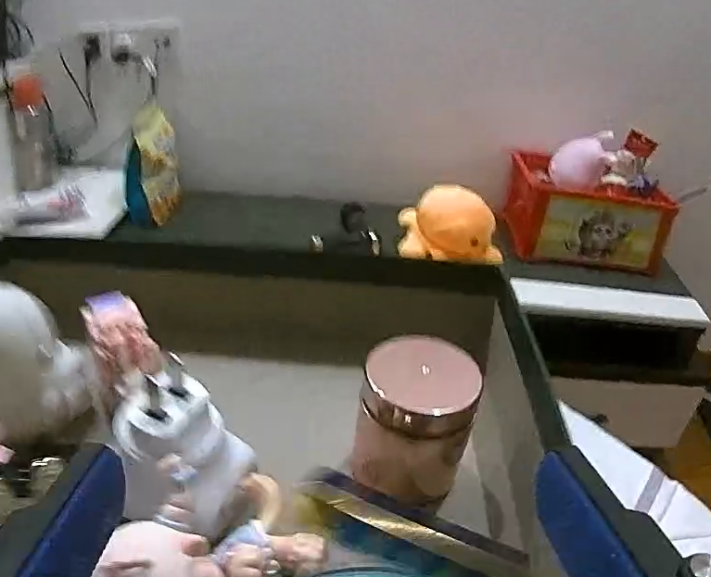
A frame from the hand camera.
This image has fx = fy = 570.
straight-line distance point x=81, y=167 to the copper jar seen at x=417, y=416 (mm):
1269
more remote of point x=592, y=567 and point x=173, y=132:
point x=173, y=132
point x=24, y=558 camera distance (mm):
67
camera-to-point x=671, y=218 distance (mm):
1020
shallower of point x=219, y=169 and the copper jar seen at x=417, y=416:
copper jar seen at x=417, y=416
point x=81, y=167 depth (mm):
1223
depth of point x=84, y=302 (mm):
288
